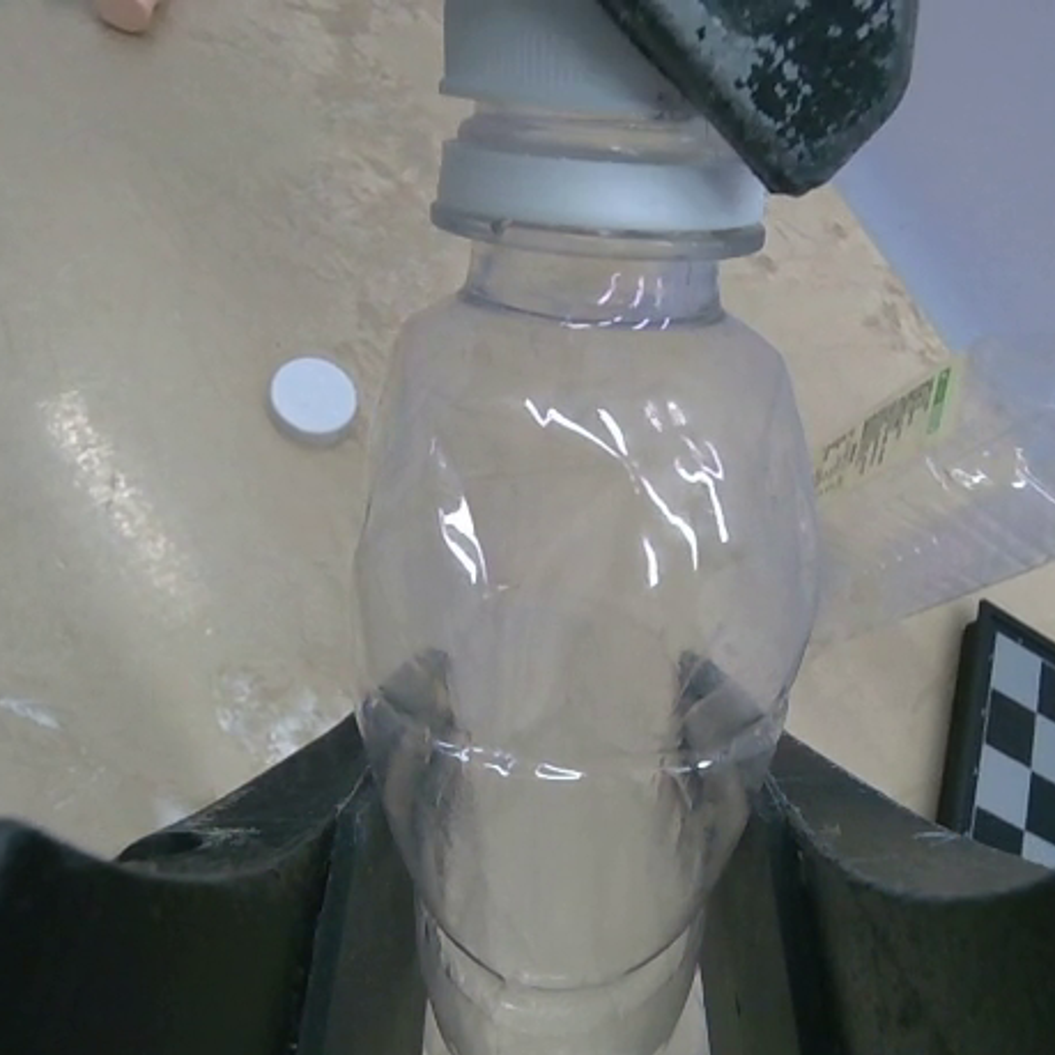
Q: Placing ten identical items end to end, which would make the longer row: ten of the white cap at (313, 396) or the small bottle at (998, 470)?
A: the small bottle
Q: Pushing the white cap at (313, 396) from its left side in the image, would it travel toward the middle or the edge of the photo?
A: the middle
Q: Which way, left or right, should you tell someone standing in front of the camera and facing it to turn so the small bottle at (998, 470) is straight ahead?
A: left
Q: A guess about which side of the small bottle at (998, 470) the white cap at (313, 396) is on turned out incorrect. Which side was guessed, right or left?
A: right
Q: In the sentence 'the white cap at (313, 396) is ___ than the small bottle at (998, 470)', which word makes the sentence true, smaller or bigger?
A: smaller
